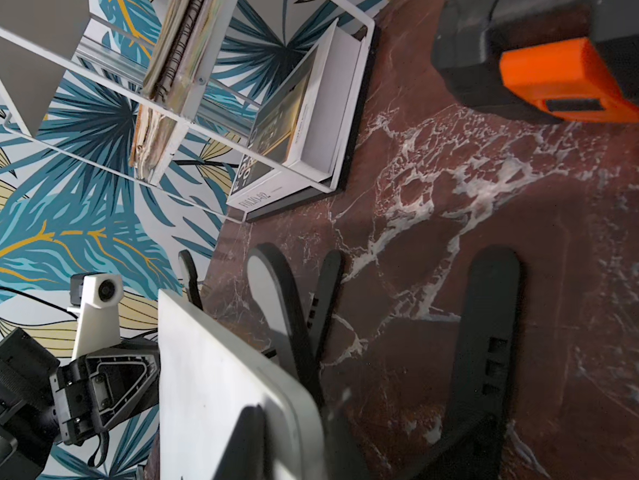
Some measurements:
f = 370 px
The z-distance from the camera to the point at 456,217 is 25.1 centimeters.
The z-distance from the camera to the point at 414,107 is 32.7 centimeters.
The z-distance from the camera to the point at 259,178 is 48.7 centimeters.
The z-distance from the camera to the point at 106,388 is 34.1 centimeters.
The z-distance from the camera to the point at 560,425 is 17.0 centimeters.
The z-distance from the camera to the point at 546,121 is 20.5 centimeters.
